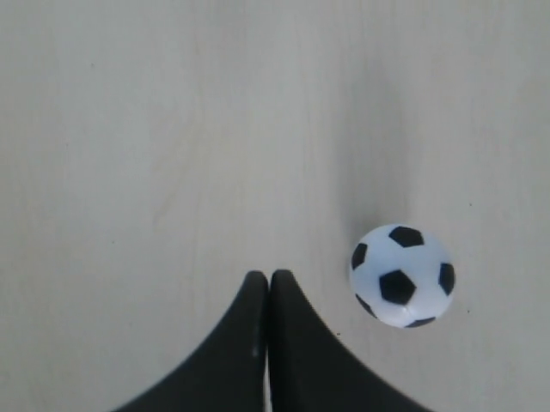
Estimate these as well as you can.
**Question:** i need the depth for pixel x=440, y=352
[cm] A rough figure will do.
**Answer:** 17 centimeters

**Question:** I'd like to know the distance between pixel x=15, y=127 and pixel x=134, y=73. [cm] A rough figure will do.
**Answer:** 4 centimeters

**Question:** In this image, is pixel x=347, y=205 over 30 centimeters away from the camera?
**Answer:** No

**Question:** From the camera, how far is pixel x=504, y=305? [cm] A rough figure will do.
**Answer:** 18 centimeters

